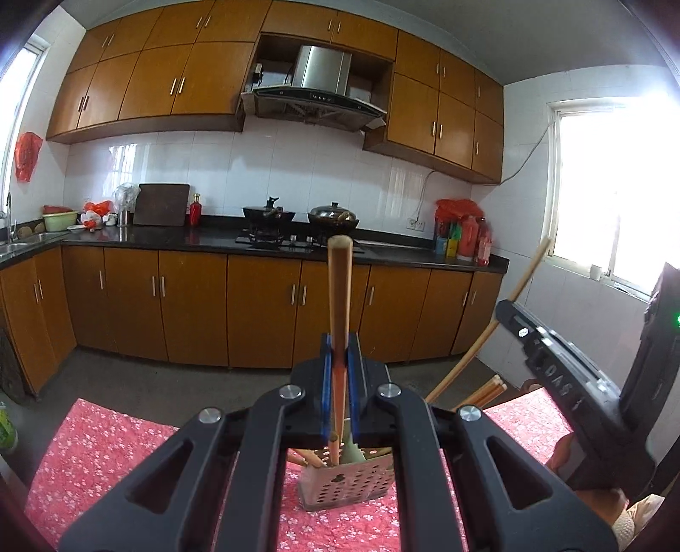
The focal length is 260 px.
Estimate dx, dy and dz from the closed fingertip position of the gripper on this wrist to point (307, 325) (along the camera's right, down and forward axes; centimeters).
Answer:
(-17.7, 22.7, 128.9)

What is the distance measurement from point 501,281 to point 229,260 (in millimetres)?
1910

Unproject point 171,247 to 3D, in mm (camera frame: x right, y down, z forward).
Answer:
(-825, -149, 1096)

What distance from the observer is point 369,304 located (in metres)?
1.491

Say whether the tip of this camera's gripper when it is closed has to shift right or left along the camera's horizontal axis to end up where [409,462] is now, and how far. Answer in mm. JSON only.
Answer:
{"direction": "right", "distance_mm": 17}

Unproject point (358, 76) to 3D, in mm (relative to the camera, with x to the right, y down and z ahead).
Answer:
(153, -1558, 1578)

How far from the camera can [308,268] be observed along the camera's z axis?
1331 mm

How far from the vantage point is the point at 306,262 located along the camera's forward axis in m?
1.319

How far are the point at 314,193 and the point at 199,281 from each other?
100.2 cm

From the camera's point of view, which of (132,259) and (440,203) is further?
(440,203)

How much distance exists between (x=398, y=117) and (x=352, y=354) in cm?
172.2

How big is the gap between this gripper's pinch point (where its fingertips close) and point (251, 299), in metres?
1.246

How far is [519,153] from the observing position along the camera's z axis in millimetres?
1541

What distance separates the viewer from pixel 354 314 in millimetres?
1482

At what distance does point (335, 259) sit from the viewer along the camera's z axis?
0.086 m

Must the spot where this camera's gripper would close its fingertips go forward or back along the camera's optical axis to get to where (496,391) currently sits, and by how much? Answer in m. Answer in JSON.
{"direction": "forward", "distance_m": 0.066}

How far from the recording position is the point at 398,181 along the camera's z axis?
6.296ft

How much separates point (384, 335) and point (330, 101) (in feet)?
4.695

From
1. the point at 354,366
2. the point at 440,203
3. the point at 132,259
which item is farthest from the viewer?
the point at 440,203

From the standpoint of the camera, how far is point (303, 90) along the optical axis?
1134 millimetres

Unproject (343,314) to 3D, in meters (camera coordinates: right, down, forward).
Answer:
(0.002, 0.014, 0.097)

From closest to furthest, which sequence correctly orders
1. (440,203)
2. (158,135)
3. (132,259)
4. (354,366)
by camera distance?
1. (354,366)
2. (132,259)
3. (158,135)
4. (440,203)

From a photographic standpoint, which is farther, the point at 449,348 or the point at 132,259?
the point at 449,348

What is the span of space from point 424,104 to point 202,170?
1587mm

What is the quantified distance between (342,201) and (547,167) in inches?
62.62

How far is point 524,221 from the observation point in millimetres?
1578

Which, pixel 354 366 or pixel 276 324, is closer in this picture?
pixel 354 366
